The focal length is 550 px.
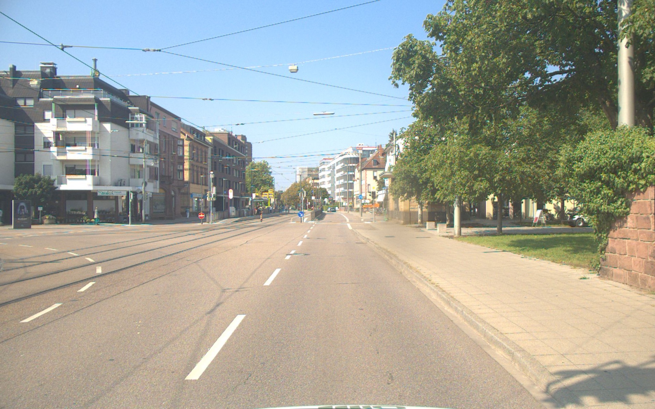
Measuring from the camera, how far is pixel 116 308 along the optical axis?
8730mm

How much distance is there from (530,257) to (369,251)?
696 cm

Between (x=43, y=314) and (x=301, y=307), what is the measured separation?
13.0ft

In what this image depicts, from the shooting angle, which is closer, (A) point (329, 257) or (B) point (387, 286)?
(B) point (387, 286)

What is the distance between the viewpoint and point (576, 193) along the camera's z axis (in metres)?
9.81

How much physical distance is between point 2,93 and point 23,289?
5584 cm

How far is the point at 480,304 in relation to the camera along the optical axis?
8.12 m

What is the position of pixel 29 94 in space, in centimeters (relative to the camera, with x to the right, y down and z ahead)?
(-3173, -1068, 5756)

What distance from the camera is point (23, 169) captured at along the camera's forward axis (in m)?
57.5

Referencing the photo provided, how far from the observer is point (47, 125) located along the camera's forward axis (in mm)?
57515

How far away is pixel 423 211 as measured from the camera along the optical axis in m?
45.8

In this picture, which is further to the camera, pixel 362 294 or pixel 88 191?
pixel 88 191

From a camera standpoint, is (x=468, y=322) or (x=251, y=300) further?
(x=251, y=300)

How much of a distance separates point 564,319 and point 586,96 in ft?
36.5

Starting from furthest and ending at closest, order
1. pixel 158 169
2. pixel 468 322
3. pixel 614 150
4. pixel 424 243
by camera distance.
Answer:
1. pixel 158 169
2. pixel 424 243
3. pixel 614 150
4. pixel 468 322

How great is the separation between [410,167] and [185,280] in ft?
91.9

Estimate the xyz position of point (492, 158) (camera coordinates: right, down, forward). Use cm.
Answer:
(725, -184, 2508)

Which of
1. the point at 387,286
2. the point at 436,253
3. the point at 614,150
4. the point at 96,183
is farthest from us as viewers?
the point at 96,183

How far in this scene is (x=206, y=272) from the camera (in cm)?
1325

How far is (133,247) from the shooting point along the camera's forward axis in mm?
22609

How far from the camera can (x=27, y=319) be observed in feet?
26.4

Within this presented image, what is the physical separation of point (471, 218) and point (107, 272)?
36.2 metres

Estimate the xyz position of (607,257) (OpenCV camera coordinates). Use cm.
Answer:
(489, 96, 982)
